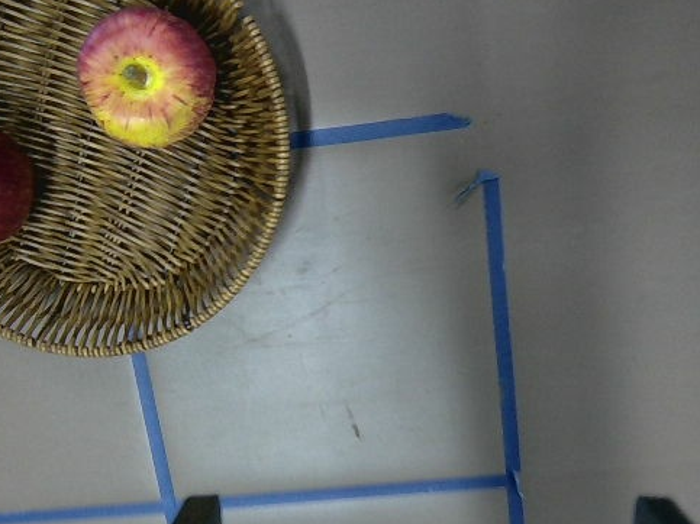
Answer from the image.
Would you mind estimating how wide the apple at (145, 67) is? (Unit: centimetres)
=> 6.7 centimeters.
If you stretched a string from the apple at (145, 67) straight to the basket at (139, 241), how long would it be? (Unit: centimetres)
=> 11.2 centimeters.
